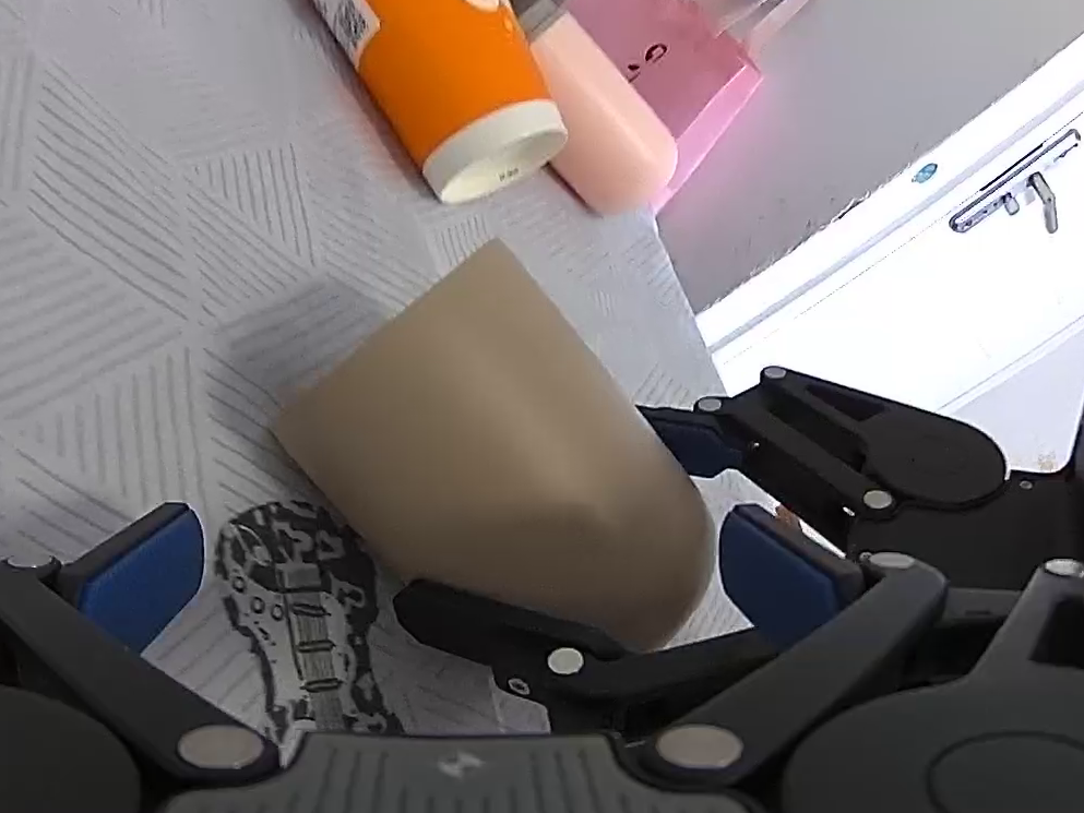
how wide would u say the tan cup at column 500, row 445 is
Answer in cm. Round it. about 7 centimetres
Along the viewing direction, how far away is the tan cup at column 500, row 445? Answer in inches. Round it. about 7 inches
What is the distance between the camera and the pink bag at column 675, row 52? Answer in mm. about 974 millimetres
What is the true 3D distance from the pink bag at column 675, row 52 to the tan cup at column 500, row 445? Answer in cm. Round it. about 92 centimetres
